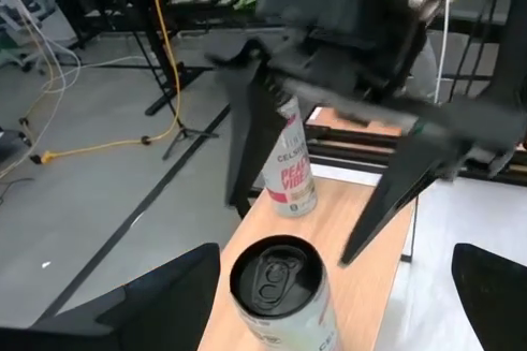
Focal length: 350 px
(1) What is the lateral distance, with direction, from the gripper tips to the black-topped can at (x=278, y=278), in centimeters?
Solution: 2.4 centimeters left
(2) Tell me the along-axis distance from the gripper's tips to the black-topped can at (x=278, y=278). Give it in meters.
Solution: 0.078 meters
